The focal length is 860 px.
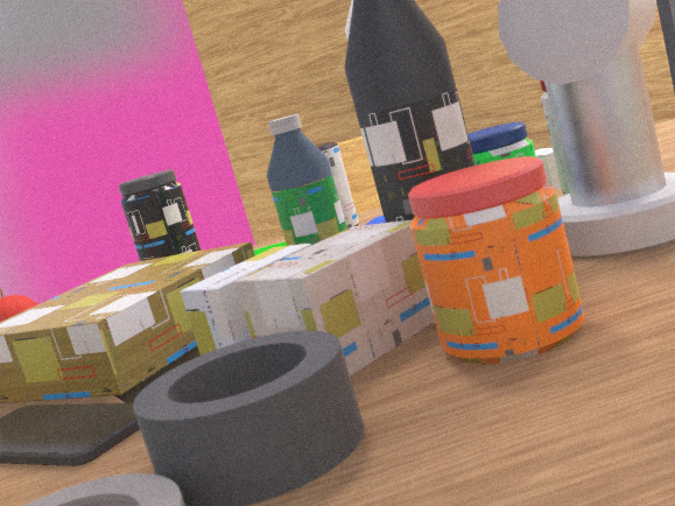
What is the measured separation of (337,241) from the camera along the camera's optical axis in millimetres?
597

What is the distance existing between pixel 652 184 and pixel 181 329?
38.7 centimetres

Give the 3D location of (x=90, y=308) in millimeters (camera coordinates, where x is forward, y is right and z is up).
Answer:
(687, -199, -44)

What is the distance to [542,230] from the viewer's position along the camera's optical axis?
0.48 meters

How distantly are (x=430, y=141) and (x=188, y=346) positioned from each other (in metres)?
0.27

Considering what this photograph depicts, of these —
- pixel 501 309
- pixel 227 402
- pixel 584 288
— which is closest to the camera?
pixel 227 402

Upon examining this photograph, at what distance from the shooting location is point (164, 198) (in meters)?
0.99

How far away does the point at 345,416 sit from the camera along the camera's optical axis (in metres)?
0.43

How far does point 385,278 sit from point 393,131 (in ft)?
0.36

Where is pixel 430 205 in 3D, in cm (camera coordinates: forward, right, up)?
(48.4, 5.3, 2.7)

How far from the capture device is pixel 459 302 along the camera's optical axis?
0.49 metres

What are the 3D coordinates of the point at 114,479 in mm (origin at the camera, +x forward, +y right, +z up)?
(416, -108, -110)

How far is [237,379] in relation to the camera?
0.49 metres

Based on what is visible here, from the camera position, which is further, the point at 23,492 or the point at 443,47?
the point at 443,47

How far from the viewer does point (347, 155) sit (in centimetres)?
273.8

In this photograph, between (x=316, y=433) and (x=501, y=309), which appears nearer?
(x=316, y=433)

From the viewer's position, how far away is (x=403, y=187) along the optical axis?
61.3 centimetres

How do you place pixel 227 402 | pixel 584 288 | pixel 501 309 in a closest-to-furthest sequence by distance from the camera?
pixel 227 402 → pixel 501 309 → pixel 584 288

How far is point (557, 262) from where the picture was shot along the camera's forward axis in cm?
48.5

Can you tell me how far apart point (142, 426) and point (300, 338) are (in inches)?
3.96

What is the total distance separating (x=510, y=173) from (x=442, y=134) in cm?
13.5
